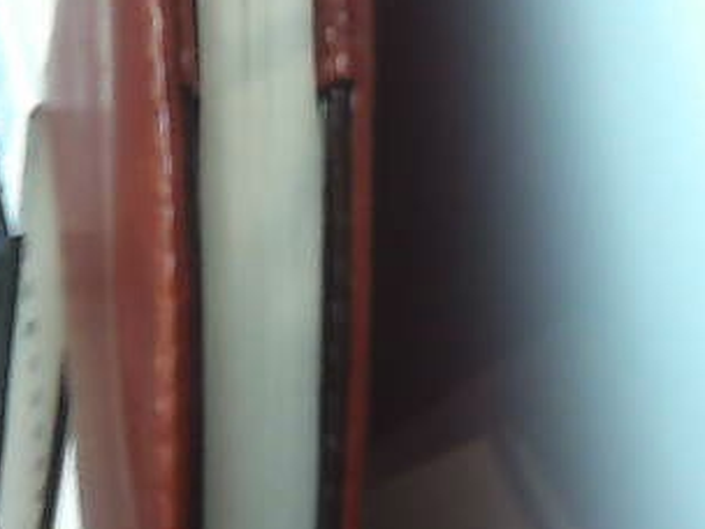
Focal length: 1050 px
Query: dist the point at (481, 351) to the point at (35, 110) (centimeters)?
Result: 21.8
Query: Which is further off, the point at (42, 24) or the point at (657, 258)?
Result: point at (42, 24)
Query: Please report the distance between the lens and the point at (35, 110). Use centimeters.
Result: 31.2
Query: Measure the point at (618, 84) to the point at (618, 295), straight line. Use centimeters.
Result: 2.1
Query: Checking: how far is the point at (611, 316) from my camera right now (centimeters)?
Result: 10.9
